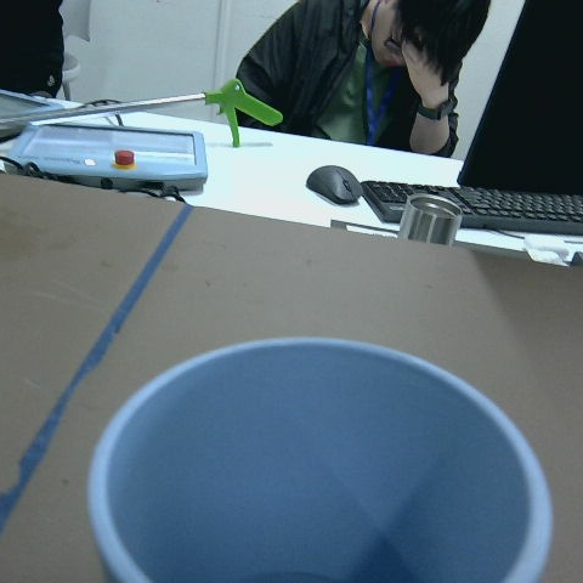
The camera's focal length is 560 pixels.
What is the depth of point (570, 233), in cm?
87.0
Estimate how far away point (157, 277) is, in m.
0.431
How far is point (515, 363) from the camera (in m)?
0.388
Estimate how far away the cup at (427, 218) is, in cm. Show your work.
Physical size ≈ 5.6 cm
Edge pixels: (402, 214), (459, 223)
Apparent size = √((459 − 402)² + (223 − 214)²) = 58 px
Depth = focal length × physical size ÷ apparent size = 560 × 5.6 ÷ 58 = 54.1 cm
